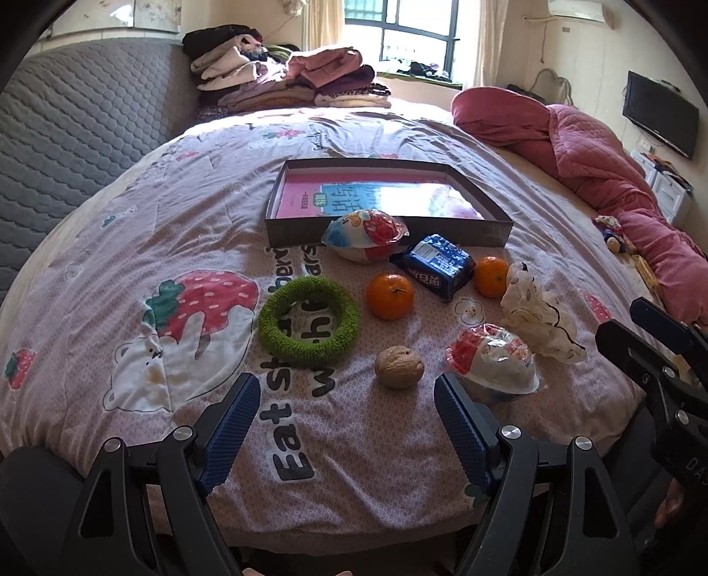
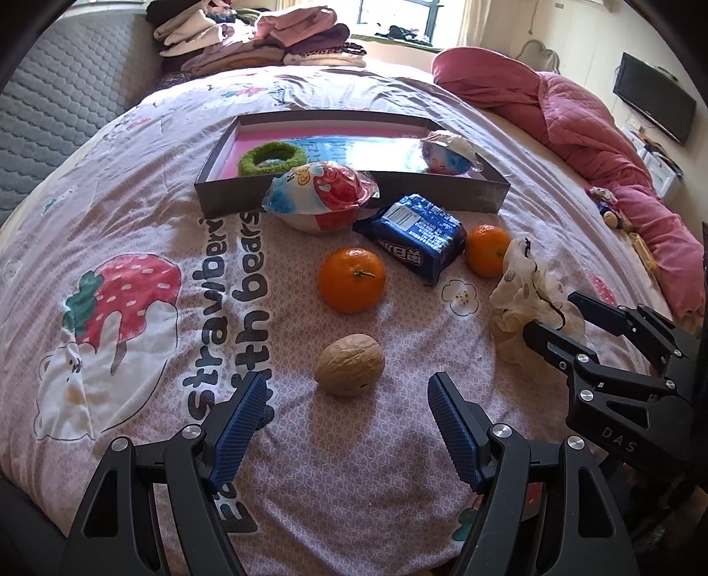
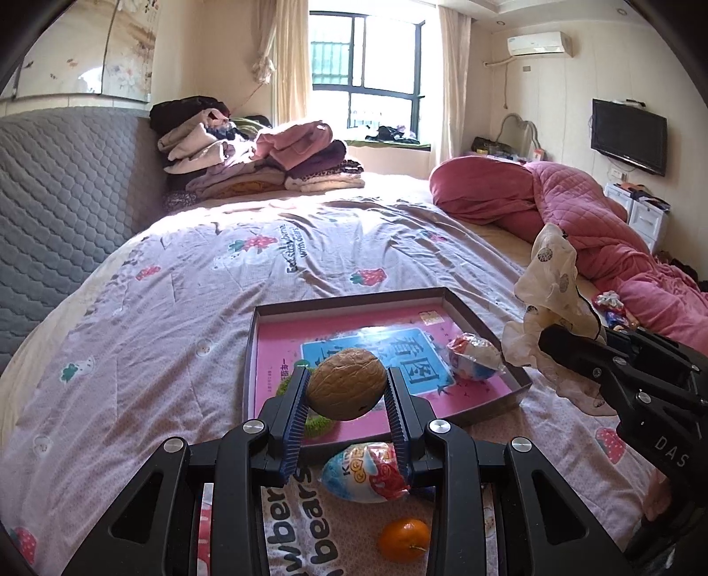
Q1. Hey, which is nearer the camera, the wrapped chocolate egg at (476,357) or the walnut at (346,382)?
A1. The walnut.

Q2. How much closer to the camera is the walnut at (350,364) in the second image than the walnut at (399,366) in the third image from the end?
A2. 2 inches.

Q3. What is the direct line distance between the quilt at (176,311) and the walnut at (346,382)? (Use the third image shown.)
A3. About 16 inches.

